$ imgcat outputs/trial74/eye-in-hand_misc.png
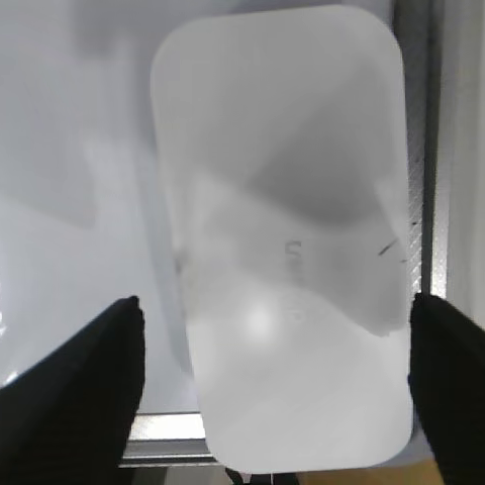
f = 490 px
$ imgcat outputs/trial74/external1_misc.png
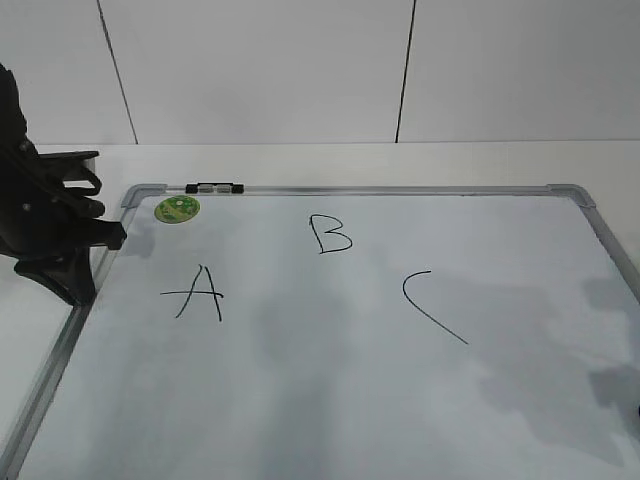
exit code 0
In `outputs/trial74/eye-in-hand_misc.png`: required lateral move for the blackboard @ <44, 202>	left
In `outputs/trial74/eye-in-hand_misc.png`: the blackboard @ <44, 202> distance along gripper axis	5 cm
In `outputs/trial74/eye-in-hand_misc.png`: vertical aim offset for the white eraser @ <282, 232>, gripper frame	up: 2 cm
